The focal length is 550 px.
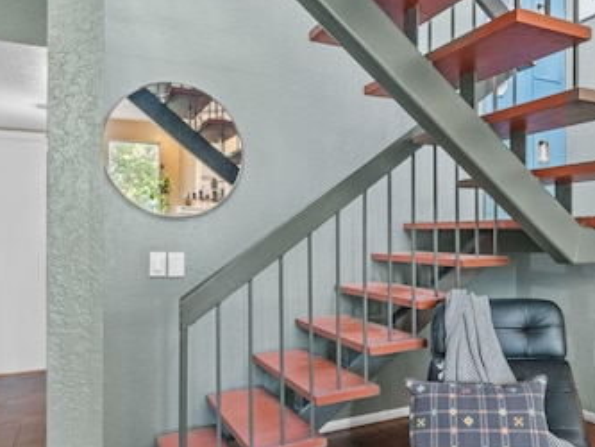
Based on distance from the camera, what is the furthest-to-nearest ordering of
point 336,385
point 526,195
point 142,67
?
point 142,67
point 336,385
point 526,195

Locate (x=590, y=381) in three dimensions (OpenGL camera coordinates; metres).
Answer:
(1.98, -1.07, -3.49)

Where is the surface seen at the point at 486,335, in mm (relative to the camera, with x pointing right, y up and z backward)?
(835, -491, -2331)

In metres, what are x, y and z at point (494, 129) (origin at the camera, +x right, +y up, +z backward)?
(0.75, 0.36, -2.02)

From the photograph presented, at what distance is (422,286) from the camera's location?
10.3ft

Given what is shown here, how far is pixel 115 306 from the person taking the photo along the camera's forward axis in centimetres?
304

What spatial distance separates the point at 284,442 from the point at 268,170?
156 centimetres

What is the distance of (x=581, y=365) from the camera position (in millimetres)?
3555

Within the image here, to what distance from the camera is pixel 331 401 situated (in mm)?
2322

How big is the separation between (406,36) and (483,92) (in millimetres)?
1189

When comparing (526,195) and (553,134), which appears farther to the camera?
(553,134)

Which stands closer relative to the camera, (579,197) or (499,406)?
(499,406)

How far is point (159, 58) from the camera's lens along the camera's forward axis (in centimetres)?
309

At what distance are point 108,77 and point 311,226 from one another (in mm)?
1407

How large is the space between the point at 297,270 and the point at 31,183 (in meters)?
2.99

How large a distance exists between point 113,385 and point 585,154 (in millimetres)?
3233

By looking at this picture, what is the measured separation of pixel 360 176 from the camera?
2580 mm

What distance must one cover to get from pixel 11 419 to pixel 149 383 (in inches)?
57.9

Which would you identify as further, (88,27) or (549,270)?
(549,270)

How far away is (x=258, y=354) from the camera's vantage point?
308cm

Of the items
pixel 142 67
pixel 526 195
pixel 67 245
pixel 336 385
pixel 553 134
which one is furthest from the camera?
pixel 553 134

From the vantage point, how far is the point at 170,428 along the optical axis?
311cm

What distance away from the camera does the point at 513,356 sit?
242 cm
